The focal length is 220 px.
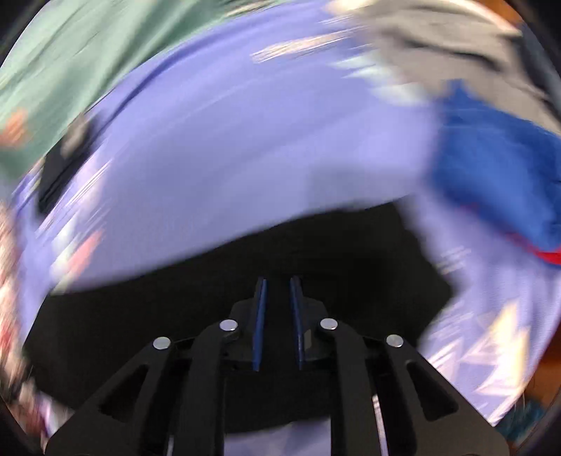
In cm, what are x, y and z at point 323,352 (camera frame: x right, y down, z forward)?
(1.6, 4.1, 6.4)

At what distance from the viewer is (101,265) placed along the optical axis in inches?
7.72

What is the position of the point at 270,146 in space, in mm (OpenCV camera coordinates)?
(-7, -83, 202)

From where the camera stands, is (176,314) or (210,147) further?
(210,147)

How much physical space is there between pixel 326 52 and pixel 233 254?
0.34 metres

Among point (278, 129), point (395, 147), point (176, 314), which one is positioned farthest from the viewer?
point (278, 129)

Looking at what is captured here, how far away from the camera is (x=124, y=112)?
0.27 metres

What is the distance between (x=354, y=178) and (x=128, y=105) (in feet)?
1.32

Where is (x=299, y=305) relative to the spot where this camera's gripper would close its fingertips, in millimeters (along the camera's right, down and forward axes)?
(8, -4, -41)

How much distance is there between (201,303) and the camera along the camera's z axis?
153 millimetres

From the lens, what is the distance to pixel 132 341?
146 millimetres

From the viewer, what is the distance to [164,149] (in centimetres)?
23.2

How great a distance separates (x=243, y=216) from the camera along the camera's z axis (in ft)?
0.59

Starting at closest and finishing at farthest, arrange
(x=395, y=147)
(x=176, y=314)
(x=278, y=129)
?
(x=176, y=314)
(x=395, y=147)
(x=278, y=129)

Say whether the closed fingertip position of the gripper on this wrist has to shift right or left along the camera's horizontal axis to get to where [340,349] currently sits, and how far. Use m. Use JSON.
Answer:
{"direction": "right", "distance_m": 0.019}

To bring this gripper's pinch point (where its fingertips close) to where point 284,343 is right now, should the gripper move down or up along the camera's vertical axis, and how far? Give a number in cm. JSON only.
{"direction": "down", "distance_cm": 4.2}

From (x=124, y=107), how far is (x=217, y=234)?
347 mm

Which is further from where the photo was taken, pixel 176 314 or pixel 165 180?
pixel 165 180

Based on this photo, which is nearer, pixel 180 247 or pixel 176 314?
pixel 176 314

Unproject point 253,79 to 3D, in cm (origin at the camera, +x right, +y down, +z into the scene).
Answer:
(-3.4, -21.1, 24.8)

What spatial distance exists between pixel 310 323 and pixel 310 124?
19.4 centimetres

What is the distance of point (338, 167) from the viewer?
0.18 metres

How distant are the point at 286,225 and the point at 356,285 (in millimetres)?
71

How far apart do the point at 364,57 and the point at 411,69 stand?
82 millimetres

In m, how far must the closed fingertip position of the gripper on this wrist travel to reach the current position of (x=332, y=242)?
0.06

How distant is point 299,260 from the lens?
0.16 m

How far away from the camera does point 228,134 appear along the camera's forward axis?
0.717 feet
